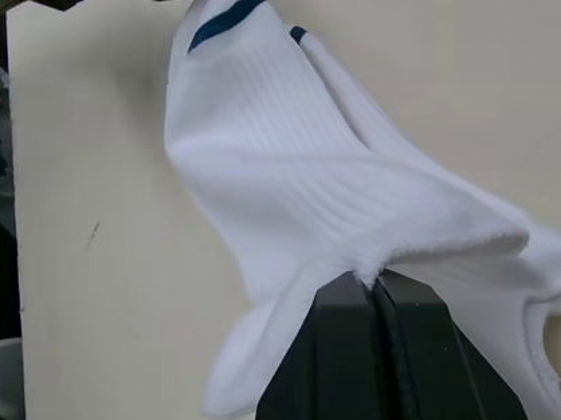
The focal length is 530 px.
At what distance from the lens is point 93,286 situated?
0.746ft

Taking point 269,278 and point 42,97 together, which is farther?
point 42,97

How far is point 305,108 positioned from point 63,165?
0.15 meters

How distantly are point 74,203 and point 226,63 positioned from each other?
107mm

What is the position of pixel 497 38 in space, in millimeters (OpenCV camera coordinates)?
(85, -67, 201)

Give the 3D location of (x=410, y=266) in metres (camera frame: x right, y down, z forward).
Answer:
(0.027, 0.012, 0.107)

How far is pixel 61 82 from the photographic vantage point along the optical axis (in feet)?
1.14

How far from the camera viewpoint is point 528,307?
0.434 ft

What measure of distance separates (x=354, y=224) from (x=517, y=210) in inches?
2.19

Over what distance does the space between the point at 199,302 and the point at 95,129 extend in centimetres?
14.4

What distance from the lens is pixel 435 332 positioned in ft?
0.23

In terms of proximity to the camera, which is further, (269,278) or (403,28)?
(403,28)

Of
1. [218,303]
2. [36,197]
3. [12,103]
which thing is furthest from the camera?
[12,103]

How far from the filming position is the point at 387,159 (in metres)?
0.18

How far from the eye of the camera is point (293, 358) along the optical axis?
0.07 meters

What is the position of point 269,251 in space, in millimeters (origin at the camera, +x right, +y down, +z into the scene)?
(-4, 14, 176)

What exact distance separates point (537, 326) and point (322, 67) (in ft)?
0.46

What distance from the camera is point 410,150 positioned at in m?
0.19

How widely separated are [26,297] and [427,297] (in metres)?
0.22

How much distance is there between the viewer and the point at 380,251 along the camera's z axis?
9.7 cm

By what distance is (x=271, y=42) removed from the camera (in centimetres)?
21.6

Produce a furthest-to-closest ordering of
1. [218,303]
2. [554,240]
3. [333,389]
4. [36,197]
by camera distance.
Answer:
[36,197], [218,303], [554,240], [333,389]

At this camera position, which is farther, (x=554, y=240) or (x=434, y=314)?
(x=554, y=240)
